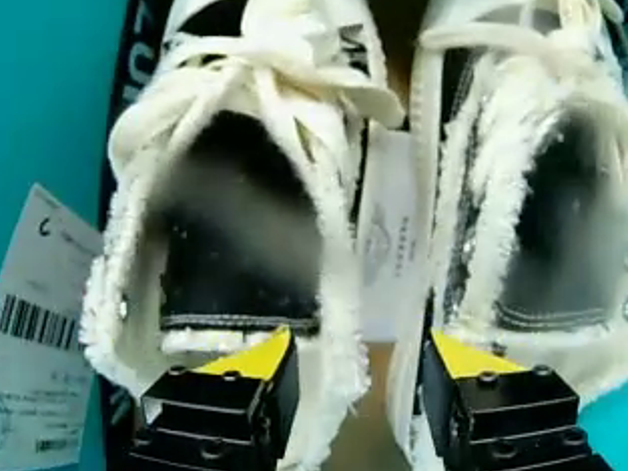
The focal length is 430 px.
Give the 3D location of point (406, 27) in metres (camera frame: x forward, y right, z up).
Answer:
(0.185, 0.044, 0.101)

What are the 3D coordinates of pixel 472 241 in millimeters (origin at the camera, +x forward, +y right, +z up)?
(111, 43, -2)

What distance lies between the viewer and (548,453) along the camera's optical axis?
6.5 cm

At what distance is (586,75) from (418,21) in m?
0.099

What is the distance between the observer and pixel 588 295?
11.0 centimetres

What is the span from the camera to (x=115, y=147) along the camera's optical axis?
0.119 metres

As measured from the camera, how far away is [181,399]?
87mm

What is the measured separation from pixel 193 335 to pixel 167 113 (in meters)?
0.067

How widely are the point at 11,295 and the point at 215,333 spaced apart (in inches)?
3.00

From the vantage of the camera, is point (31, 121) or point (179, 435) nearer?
point (179, 435)

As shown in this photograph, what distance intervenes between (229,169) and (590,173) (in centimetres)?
11.5

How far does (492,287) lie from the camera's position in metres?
0.104

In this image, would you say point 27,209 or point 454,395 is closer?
point 454,395

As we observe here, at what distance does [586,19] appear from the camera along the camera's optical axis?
0.374 feet

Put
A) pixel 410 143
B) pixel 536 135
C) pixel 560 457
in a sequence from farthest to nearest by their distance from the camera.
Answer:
pixel 410 143, pixel 536 135, pixel 560 457

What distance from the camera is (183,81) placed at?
118mm

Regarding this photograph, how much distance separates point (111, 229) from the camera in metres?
0.115

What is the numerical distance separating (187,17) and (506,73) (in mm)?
118

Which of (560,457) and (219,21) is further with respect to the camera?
(219,21)

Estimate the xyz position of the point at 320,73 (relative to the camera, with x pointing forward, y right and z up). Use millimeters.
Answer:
(117, 1, 47)

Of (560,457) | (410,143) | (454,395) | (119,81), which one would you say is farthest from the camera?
(410,143)

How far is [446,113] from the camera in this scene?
0.151 m

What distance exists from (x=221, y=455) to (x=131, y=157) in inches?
3.45
